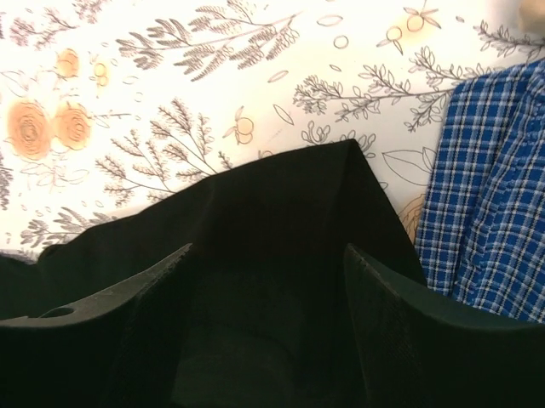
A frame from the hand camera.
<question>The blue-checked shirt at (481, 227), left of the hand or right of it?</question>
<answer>Right</answer>
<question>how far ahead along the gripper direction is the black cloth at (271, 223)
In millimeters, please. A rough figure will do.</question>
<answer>23 mm</answer>
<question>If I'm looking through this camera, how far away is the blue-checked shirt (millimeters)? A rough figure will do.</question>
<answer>132 mm</answer>
